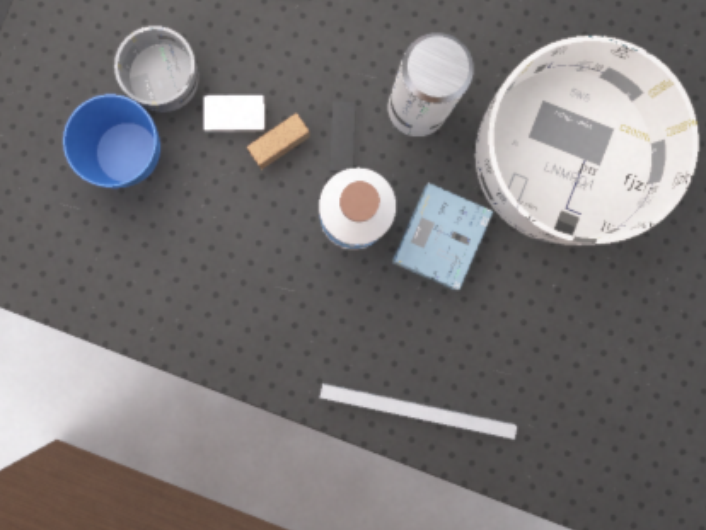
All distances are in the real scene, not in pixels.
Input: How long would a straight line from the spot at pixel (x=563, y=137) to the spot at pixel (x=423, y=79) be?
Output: 19 centimetres.
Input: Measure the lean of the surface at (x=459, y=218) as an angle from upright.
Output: 90 degrees.
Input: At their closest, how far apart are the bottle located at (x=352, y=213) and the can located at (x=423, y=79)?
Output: 6 centimetres.
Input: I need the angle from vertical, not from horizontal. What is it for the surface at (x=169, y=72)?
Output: 90 degrees.
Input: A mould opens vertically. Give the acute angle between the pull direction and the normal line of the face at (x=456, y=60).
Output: 1 degree.
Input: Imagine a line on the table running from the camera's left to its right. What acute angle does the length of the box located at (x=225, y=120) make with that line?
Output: 1 degree.
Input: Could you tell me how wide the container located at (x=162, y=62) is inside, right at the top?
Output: 6 centimetres.
